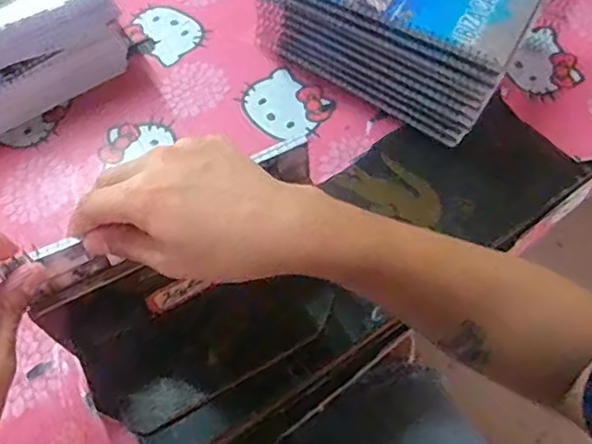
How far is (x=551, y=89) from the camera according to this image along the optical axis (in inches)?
23.34

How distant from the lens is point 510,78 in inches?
23.11

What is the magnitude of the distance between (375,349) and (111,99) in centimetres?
33.7

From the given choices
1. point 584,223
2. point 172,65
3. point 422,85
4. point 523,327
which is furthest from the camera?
point 584,223

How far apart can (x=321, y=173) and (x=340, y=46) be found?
11.6cm

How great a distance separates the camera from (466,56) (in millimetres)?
460

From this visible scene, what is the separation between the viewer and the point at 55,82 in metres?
0.544

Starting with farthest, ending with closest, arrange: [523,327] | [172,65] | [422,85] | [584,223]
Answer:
[584,223], [172,65], [422,85], [523,327]

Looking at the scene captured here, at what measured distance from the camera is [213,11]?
617mm

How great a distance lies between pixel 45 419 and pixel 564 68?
22.14 inches

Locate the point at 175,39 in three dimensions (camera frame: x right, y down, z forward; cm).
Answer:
(-12.7, -19.3, 60.2)

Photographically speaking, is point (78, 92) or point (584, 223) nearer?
point (78, 92)

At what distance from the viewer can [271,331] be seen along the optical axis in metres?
0.476

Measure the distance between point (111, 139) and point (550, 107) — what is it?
422mm

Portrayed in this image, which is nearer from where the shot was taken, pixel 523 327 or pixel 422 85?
pixel 523 327

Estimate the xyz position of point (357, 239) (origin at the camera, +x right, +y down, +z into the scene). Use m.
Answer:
(0.031, 0.007, 0.320)

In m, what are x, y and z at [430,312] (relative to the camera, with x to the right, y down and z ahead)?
(0.075, 0.049, 0.357)

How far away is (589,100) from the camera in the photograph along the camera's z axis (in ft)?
1.938

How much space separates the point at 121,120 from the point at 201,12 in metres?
0.155

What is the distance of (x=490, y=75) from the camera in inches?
18.26

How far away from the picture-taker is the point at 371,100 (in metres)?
0.566

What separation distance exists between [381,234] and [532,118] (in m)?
0.315

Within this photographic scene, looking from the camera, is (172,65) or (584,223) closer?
(172,65)
